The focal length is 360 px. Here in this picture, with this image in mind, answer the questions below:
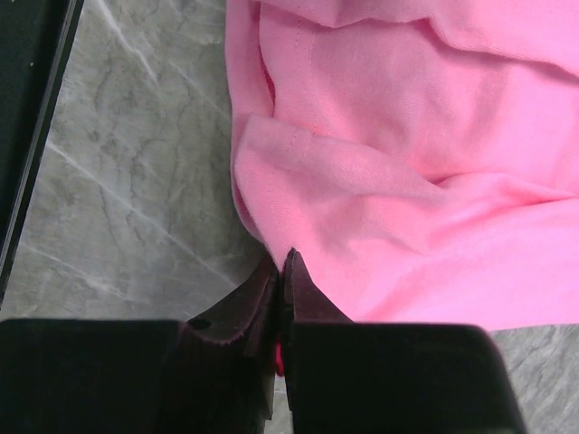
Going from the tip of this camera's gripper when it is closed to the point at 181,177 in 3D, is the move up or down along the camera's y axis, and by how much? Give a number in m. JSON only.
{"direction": "up", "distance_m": 0.033}

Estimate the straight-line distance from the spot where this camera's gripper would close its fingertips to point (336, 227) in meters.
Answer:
0.03

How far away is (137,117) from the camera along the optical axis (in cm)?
12.8

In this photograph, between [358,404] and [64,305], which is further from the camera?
[64,305]

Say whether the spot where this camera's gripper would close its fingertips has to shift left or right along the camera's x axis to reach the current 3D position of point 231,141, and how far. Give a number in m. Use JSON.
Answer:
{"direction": "left", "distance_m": 0.020}

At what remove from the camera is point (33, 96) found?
0.384ft

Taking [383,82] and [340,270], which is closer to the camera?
[383,82]

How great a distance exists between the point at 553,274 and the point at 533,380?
0.325ft

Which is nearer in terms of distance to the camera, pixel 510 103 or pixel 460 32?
pixel 460 32

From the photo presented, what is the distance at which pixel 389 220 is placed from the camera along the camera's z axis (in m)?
0.16

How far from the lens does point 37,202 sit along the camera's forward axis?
130 millimetres

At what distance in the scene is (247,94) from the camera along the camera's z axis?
5.24 inches

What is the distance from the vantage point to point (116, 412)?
2.9 centimetres

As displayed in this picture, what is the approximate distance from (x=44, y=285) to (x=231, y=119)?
100 millimetres

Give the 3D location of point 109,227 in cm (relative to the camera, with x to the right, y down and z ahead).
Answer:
(-7.4, 0.5, 14.0)

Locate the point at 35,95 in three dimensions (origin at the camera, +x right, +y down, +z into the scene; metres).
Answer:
(-0.087, -0.040, 0.117)

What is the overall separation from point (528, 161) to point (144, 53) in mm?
177

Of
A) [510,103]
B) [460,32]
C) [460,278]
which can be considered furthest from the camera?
[460,278]

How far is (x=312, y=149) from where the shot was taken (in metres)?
0.14

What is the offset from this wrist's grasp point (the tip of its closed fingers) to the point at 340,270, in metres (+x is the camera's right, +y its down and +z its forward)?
(0.026, 0.007, 0.016)

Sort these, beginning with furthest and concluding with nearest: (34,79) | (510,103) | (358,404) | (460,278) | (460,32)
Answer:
(460,278), (510,103), (460,32), (34,79), (358,404)

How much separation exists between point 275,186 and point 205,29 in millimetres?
61

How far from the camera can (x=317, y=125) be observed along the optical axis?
14.3 centimetres

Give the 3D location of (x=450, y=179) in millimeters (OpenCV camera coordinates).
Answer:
(71, -16, 163)

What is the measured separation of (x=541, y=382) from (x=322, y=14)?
28.8 centimetres

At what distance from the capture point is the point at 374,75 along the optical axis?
0.459 ft

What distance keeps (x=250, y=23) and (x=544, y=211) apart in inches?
6.64
